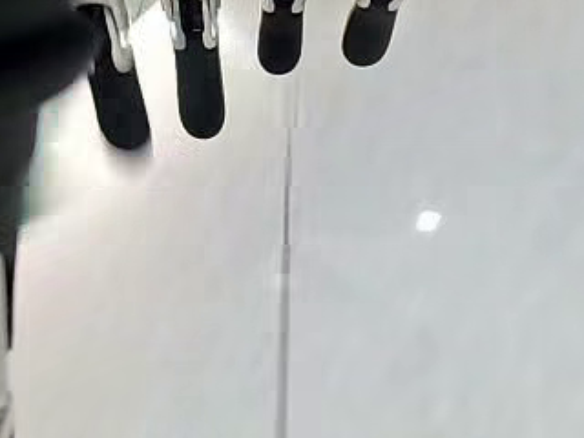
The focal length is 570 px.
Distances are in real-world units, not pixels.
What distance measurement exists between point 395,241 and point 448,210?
67 millimetres

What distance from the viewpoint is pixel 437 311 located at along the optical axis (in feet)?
2.03

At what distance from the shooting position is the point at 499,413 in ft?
1.87

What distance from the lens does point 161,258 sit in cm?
77.1

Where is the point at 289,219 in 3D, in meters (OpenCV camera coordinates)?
(-0.005, 0.000, 0.730)

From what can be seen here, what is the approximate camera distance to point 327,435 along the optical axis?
0.61 m

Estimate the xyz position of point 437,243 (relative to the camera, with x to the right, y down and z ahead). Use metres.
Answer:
(0.155, 0.026, 0.649)

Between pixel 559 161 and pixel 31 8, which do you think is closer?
pixel 31 8

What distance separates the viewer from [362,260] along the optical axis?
672 mm

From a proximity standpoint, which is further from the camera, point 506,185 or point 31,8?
point 506,185

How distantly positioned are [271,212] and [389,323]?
20.9 cm

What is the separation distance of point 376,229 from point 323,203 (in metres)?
0.08

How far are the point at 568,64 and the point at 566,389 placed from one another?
1.196 feet

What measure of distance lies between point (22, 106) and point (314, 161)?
69.7 cm

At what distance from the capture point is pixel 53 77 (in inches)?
2.51

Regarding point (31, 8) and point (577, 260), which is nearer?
point (31, 8)

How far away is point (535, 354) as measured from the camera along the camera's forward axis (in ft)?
1.89

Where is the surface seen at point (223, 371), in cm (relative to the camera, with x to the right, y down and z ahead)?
(-8.2, 17.7, 67.7)

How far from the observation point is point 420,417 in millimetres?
583

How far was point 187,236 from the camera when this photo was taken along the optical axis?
2.531ft

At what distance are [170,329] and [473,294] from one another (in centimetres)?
35.8
